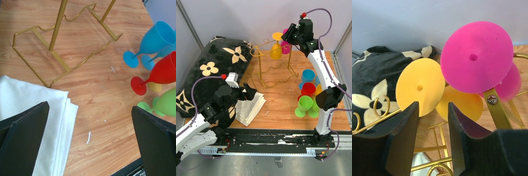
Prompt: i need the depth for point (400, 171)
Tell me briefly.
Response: The estimated depth of point (400, 171) from the camera is 80mm.

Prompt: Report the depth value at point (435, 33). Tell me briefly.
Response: Point (435, 33) lies at roughly 462mm from the camera.

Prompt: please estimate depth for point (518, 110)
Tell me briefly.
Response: The camera sees point (518, 110) at a depth of 408mm.

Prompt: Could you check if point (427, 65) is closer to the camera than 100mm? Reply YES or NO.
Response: NO

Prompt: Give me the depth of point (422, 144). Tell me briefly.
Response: Point (422, 144) is at a depth of 551mm.

